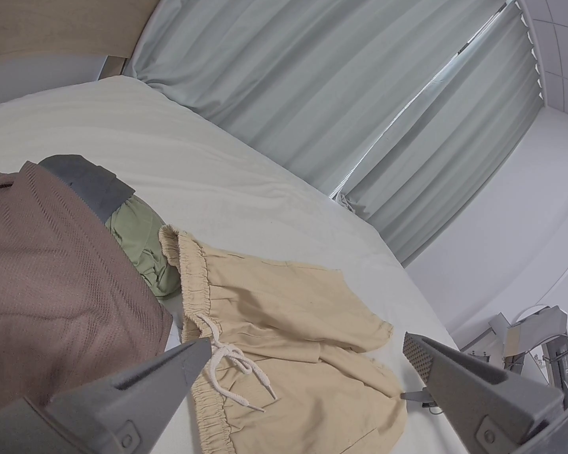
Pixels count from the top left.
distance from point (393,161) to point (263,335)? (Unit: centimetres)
About 141.6 cm.
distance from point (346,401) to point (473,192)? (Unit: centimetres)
About 233.1 cm.
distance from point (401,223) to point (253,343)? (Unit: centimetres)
About 179.1 cm.
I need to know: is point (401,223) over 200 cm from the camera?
no
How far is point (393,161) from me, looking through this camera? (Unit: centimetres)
About 126.5 cm.
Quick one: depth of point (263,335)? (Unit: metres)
Looks like 0.242 m.
